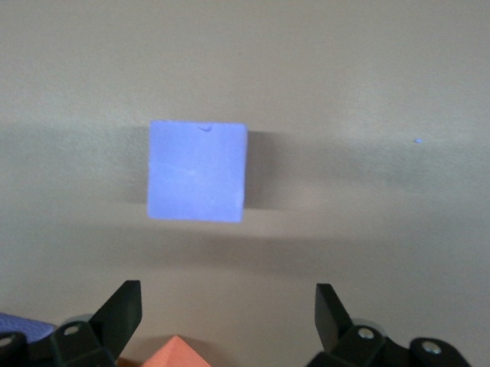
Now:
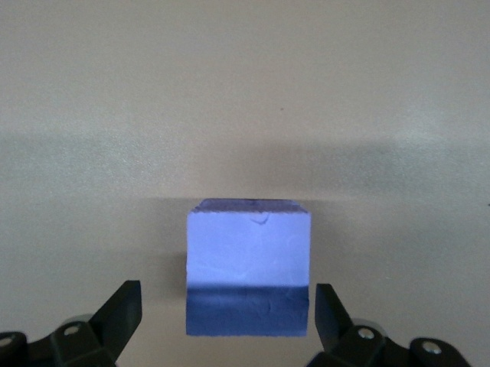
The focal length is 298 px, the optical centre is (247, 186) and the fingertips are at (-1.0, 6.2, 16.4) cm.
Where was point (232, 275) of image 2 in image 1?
[183, 171]
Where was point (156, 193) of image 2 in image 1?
[132, 122]
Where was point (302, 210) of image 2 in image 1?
[240, 122]
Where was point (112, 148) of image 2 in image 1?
[99, 85]
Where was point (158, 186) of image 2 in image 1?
[134, 117]
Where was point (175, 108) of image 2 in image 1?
[151, 51]
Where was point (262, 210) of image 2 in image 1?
[208, 122]
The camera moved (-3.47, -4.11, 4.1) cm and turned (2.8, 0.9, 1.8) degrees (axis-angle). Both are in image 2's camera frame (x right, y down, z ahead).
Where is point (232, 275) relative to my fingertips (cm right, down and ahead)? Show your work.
Same point in image 1: (183, 171)
Lens distortion: small
Corrected for the turn = (183, 171) rotated by (-2.8, -0.9, -1.8) degrees = (178, 188)
Parallax in y = 188 − 275 = -87 px
Pixels from centre = 188 − 186 = 2 px
Depth = (focal length × move down − pixels from centre × move ahead) ÷ parallax = (298 × (-4.11) − 2 × 4.1) ÷ (-87) = (-1224.78 − 8.2) ÷ (-87) = -1232.98 ÷ (-87) = 14.2 cm
Right of the camera = (x − centre x) × depth ÷ focal length = (232 − 247) × 14.2 ÷ 298 = -0.7 cm
Down from the camera = (y − centre y) × depth ÷ focal length = (275 − 186) × 14.2 ÷ 298 = 4.2 cm
Offset = (right, down, depth) − fingertips = (-0.7, 4.2, 14.2) − (-1.0, 6.2, 16.4) = (0.3, -2.0, -2.2) cm
Between the fingers? no
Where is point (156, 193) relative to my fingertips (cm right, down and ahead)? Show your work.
Same point in image 1: (132, 122)
Lens distortion: small
Corrected for the turn = (132, 122) rotated by (-2.8, -0.9, -1.8) degrees = (126, 140)
Parallax in y = 140 − 193 = -53 px
Pixels from centre = 140 − 186 = -46 px
Depth = (focal length × move down − pixels from centre × move ahead) ÷ parallax = (298 × (-4.11) − (-46) × 4.1) ÷ (-53) = (-1224.78 − (-188.6)) ÷ (-53) = -1036.18 ÷ (-53) = 19.6 cm
Right of the camera = (x − centre x) × depth ÷ focal length = (156 − 247) × 19.6 ÷ 298 = -6.0 cm
Down from the camera = (y − centre y) × depth ÷ focal length = (193 − 186) × 19.6 ÷ 298 = 0.5 cm
Offset = (right, down, depth) − fingertips = (-6.0, 0.5, 19.6) − (-1.0, 6.2, 16.4) = (-5.0, -5.7, 3.2) cm
Between the fingers? no
